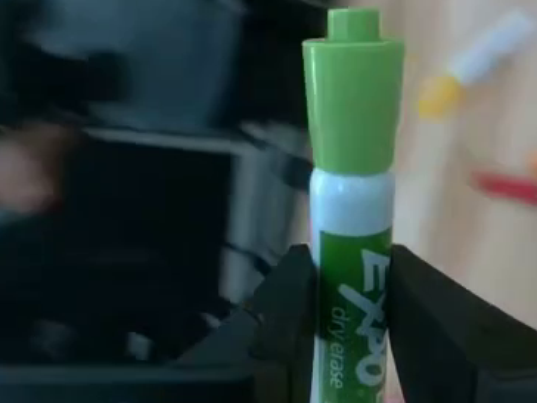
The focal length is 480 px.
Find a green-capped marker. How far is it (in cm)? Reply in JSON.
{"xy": [353, 105], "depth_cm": 8.1}
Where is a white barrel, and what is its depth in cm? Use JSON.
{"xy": [345, 301], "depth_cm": 9.0}
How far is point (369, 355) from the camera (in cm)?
9.2
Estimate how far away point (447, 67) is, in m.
0.302
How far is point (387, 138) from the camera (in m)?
0.085
